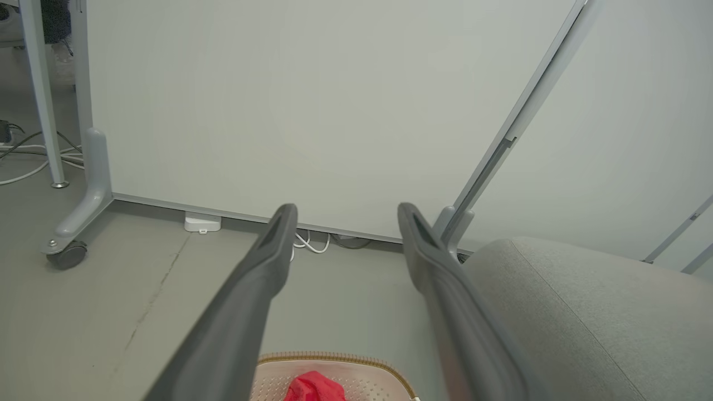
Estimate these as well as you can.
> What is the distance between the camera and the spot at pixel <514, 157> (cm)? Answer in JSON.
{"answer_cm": 80.0}
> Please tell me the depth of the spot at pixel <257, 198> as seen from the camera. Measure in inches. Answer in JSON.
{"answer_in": 29.0}
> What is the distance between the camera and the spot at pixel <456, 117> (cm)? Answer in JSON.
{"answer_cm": 70.4}
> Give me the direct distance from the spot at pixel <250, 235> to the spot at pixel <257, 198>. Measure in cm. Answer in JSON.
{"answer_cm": 13.9}
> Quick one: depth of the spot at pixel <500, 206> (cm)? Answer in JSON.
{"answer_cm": 90.1}
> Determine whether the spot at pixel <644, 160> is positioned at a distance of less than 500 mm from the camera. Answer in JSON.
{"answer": false}
